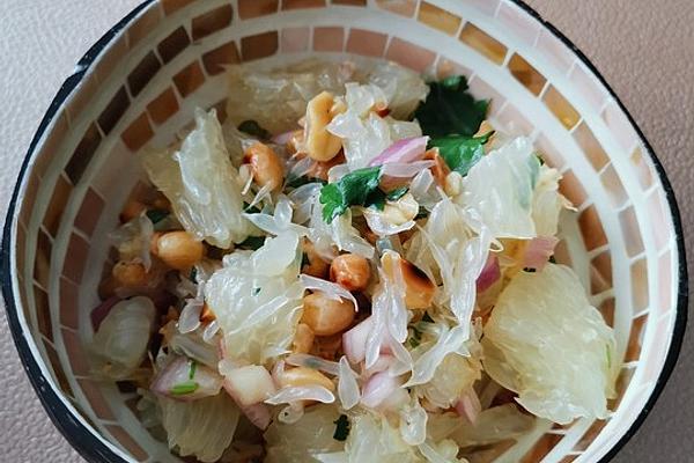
- Find the true width of the green herb leaf at pixel (x=451, y=109). Answer in inches.
- 0.7 in
- I'm curious how long the roasted peanut at pixel (x=318, y=129) is. Answer in inches.
- 0.6 in
- Jaw opening for the roasted peanut at pixel (x=318, y=129)? Answer in inches.
- 0.3 in
- Tell me how far into the scene the green herb leaf at pixel (x=451, y=109) sits, measured from the camera.
A) 13.6 in
B) 8.8 in
- A)
- What's the depth of the roasted peanut at pixel (x=318, y=129) in this frame?
A) 53.7 in
B) 12.5 in
C) 111.1 in
D) 26.0 in
- B)
- The roasted peanut at pixel (x=318, y=129) is how far from the green herb leaf at pixel (x=451, y=109)?
A) 0.8 in
B) 1.6 in
- B)
